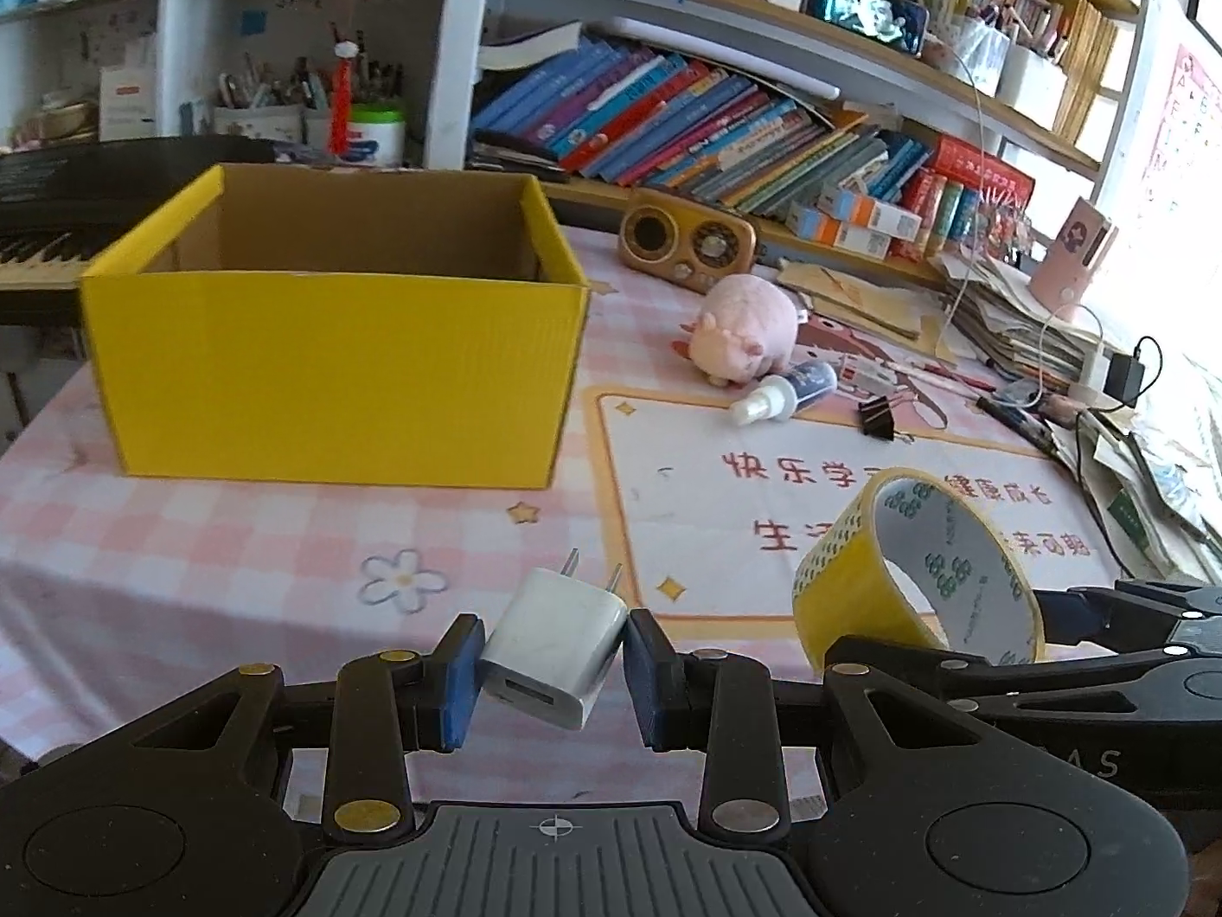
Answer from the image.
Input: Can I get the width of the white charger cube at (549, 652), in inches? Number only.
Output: 1.0
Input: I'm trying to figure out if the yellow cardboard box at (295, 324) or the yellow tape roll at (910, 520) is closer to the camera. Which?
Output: yellow tape roll
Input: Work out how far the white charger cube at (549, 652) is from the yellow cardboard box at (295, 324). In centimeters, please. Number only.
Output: 20.1
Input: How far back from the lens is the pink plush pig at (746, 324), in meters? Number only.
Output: 0.443
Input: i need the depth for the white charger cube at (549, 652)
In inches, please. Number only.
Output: 5.2
